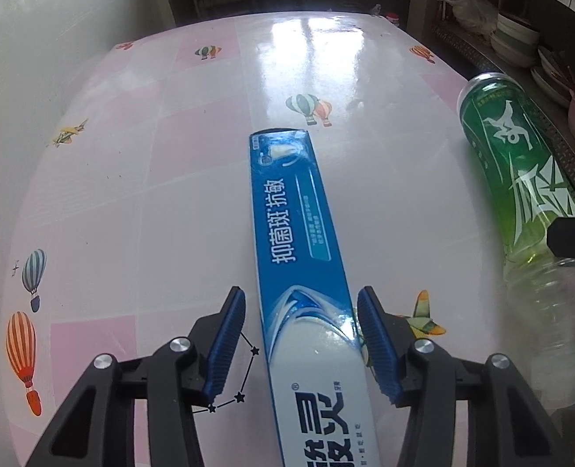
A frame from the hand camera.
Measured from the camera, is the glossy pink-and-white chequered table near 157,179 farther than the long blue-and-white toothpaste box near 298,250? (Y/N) Y.
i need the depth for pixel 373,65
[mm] That's 258 millimeters.
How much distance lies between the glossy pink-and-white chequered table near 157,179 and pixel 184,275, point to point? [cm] Around 9.0 centimeters, point to point.
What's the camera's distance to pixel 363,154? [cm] It's about 19.2 centimeters away.
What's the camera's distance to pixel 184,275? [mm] The camera is 159 millimeters from pixel 184,275.
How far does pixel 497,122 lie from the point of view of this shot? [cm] Looks like 13.8 centimeters.
